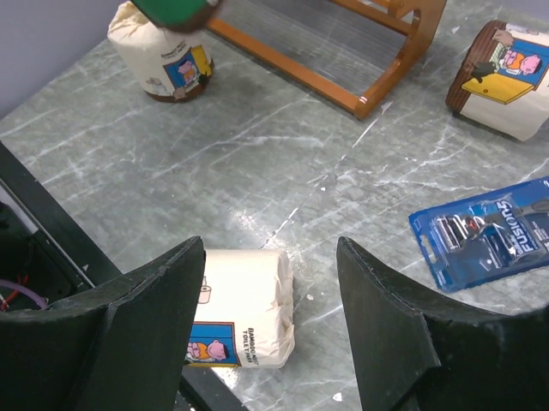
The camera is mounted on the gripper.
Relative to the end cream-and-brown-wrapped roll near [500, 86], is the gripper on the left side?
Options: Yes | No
Yes
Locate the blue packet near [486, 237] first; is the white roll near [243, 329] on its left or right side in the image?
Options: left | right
left
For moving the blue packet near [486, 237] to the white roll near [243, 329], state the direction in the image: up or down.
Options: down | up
down
